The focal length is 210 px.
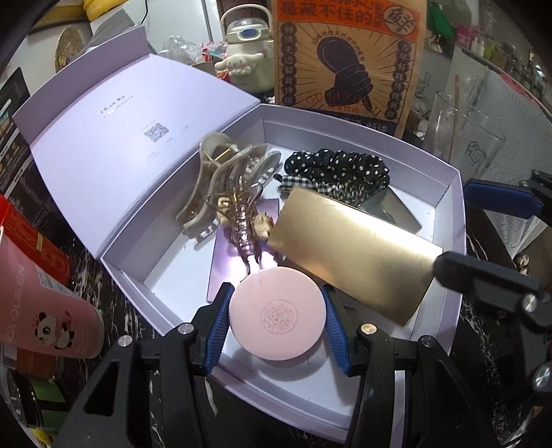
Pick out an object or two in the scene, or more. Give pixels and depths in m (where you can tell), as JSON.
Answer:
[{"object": "pink panda cup", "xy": [38, 310]}, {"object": "round pink compact", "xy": [278, 315], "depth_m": 0.097}, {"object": "gold box", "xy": [352, 255], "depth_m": 0.105}, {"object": "tall brown snack bag", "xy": [348, 55]}, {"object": "open lilac gift box", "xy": [445, 221], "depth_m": 0.145}, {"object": "dotted scrunchie", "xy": [342, 165], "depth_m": 0.159}]

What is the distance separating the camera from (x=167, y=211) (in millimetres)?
161

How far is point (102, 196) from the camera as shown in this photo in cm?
12.6

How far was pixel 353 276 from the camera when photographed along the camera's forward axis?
10.4 centimetres

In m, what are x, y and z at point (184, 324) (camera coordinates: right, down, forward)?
(-0.038, 0.038, 0.077)

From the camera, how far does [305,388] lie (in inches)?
4.46

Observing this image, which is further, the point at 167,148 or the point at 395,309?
the point at 167,148

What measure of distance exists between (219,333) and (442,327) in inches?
4.88

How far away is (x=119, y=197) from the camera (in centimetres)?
13.0

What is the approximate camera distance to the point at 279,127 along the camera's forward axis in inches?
8.64

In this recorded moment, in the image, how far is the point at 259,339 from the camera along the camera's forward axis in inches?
3.66

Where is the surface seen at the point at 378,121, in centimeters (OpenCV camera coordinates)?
(11.6, -12.5, 19.3)

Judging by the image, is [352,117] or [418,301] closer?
[418,301]

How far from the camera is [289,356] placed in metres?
0.09

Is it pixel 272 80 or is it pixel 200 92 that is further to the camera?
pixel 272 80

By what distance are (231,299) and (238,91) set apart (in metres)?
0.22

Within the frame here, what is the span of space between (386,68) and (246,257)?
223 millimetres

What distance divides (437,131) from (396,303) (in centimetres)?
16.6
